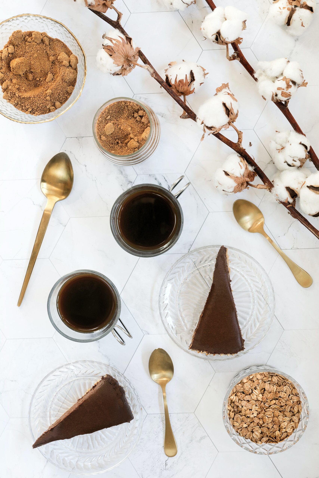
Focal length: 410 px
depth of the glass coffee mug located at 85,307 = 49.0 cm
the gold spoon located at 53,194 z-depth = 51.1 cm
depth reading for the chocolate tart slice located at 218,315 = 48.3 cm
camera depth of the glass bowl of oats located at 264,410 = 49.8 cm
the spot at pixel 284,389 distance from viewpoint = 49.5 cm
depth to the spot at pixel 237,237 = 51.3 cm
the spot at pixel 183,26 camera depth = 49.9 cm
